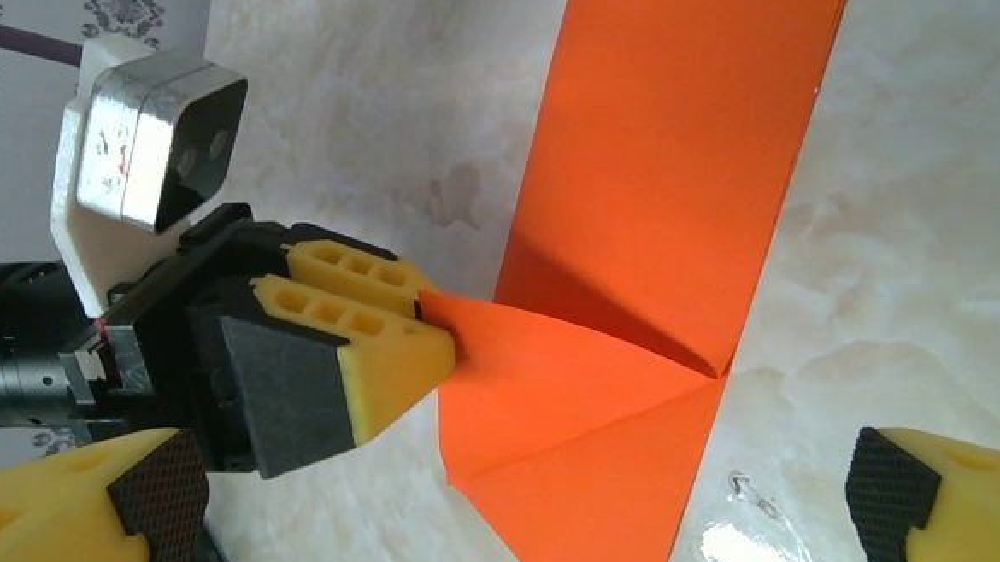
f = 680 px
The alignment correction needed for the paper at (679, 134) in the gripper frame is 4.3 cm right and 0.9 cm up.
The paper at (679, 134) appears at a camera distance of 19.0 cm.
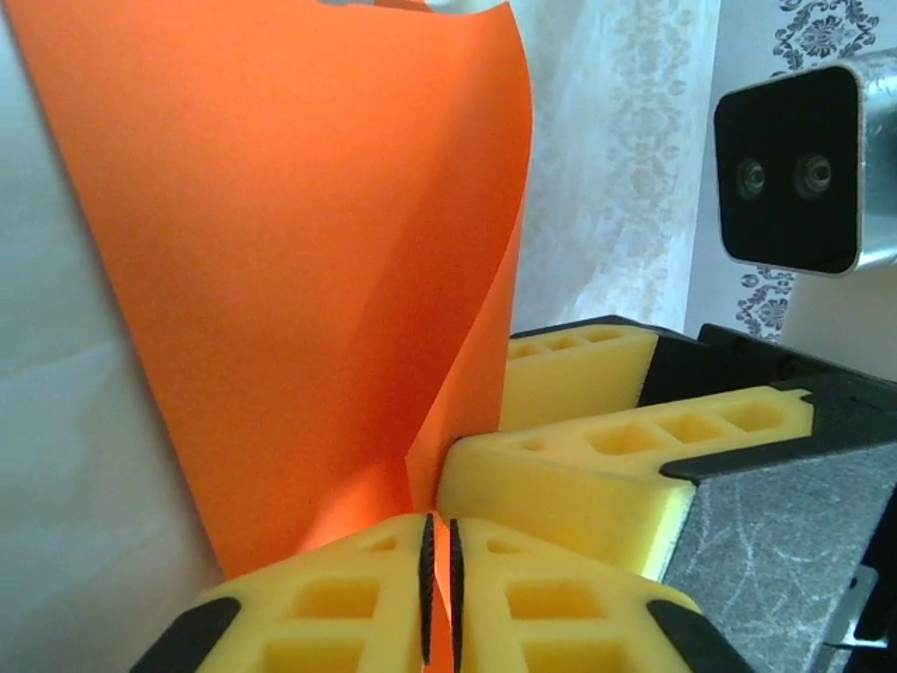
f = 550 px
The alignment correction needed for the paper at (309, 281) in the gripper frame is 2.2 cm left and 4.1 cm up.
The paper at (309, 281) appears at a camera distance of 9.1 cm.
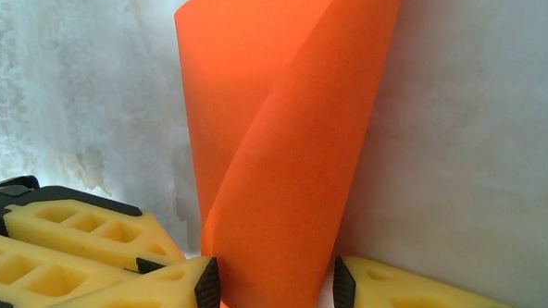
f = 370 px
The alignment correction needed for the folded paper at (284, 152) in the gripper frame is 0.1 cm right and 3.9 cm up.
The folded paper at (284, 152) appears at a camera distance of 7.0 cm.
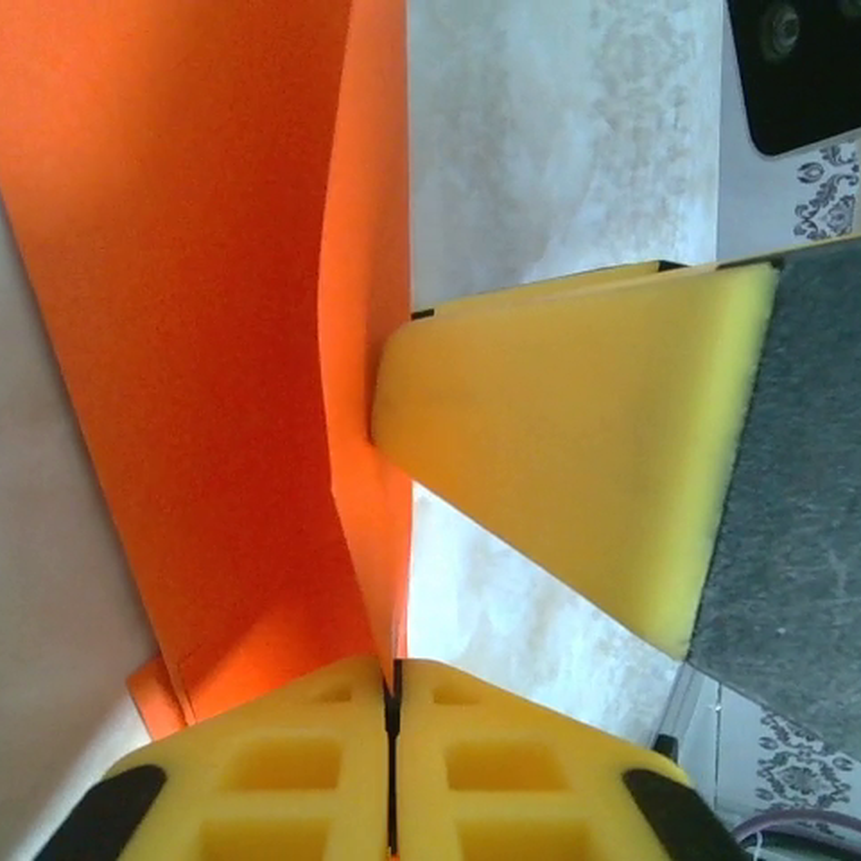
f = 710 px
The alignment correction needed for the paper at (203, 305) in the gripper frame is 2.6 cm left and 4.6 cm up.
The paper at (203, 305) appears at a camera distance of 9.6 cm.
